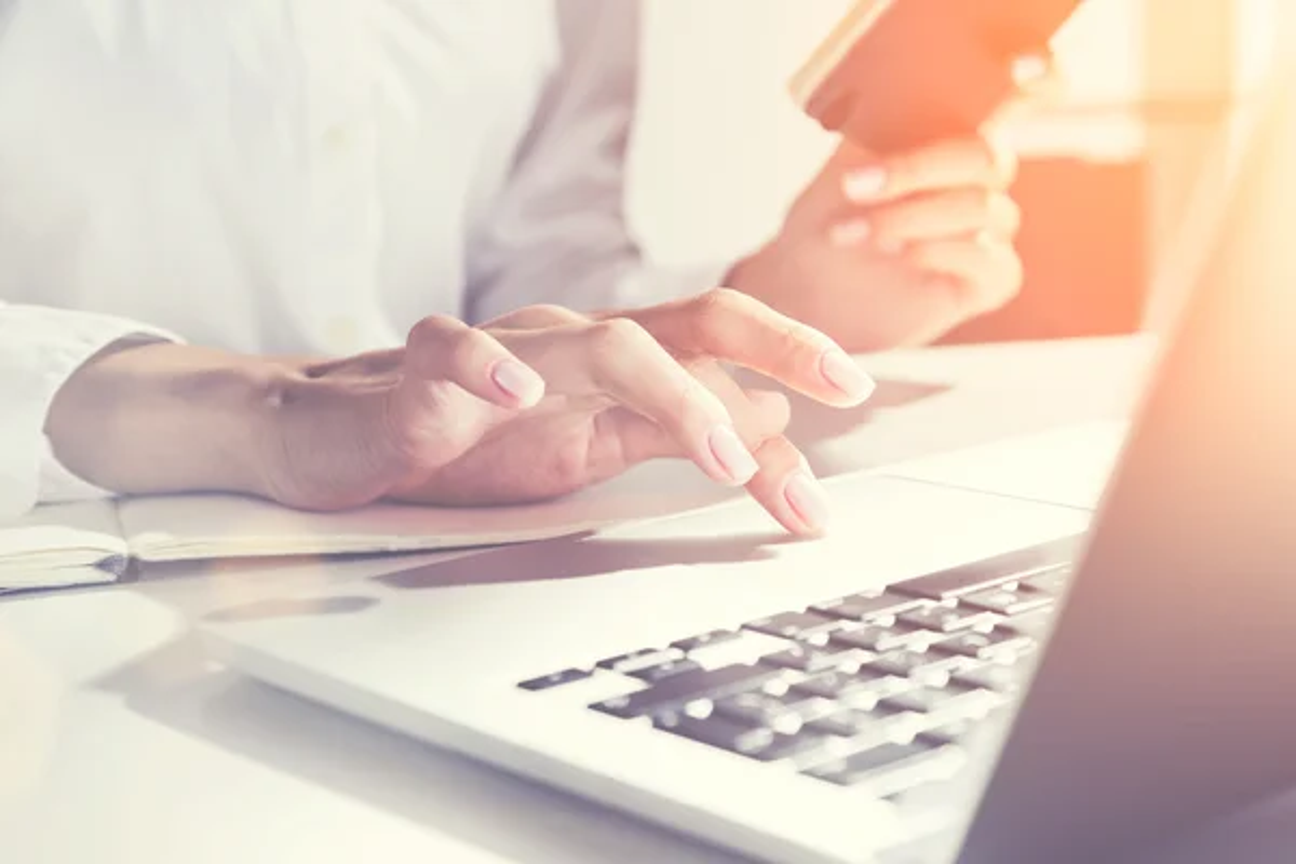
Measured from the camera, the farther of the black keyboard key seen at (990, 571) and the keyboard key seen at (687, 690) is the black keyboard key.
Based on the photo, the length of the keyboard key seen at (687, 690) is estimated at 43 millimeters.
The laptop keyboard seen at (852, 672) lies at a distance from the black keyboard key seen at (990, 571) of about 95 millimeters.
